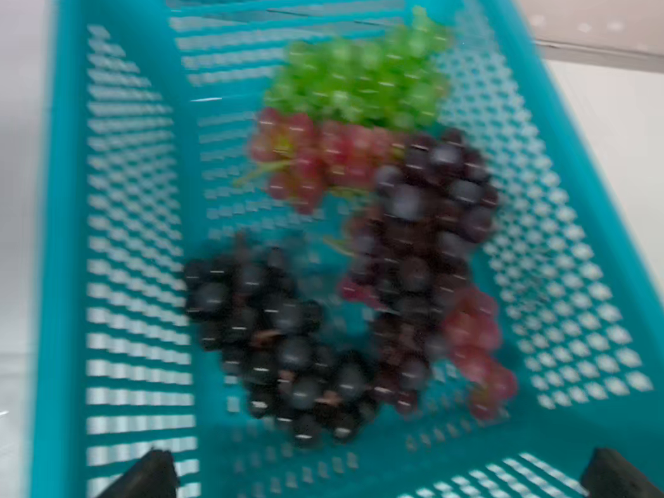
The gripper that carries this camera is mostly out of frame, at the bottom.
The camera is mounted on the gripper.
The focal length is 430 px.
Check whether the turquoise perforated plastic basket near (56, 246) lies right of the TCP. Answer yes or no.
no
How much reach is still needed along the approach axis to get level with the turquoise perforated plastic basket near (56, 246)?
approx. 9.2 centimeters
